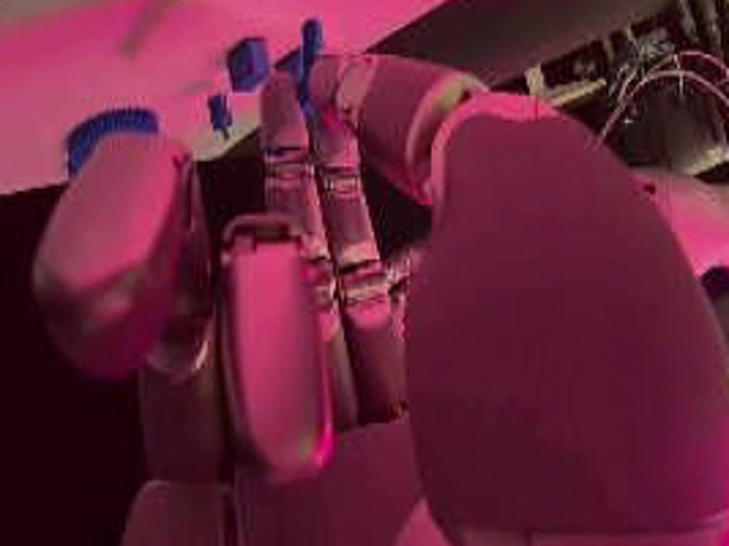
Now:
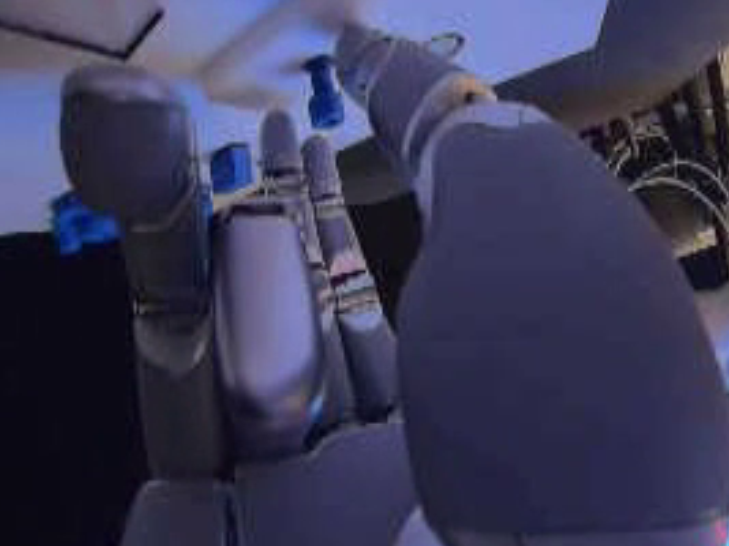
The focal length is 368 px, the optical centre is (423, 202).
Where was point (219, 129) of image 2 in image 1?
[238, 18]
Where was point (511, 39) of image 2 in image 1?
out of view
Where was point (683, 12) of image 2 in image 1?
out of view
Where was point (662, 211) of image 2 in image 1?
[668, 131]
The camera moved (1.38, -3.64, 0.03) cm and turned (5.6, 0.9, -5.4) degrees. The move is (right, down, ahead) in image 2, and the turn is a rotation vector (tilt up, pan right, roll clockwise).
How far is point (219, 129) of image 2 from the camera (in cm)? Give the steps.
In image 1: (238, 18)
Lens distortion: too large to triangulate
Depth ≈ 16.1 cm
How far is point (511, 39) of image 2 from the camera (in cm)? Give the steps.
In image 1: out of view, so can't triangulate
Depth ≈ 18.2 cm
